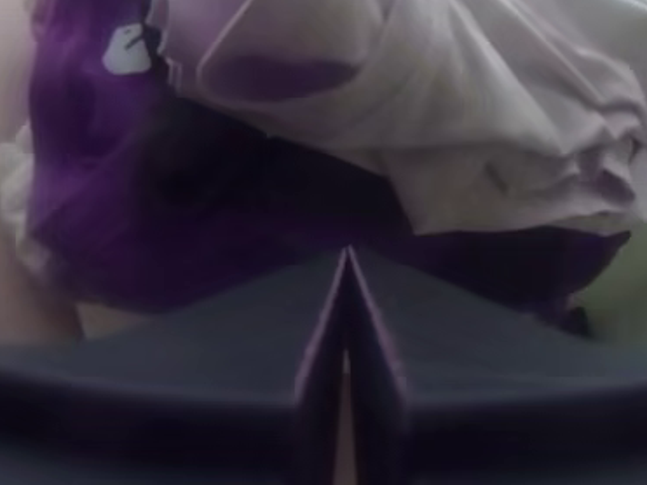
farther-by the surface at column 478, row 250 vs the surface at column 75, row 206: 71 millimetres
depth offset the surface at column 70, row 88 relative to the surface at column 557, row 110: -31 millimetres
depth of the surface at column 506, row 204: 226 millimetres
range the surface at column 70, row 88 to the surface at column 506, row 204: 171 millimetres
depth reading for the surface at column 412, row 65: 166 millimetres
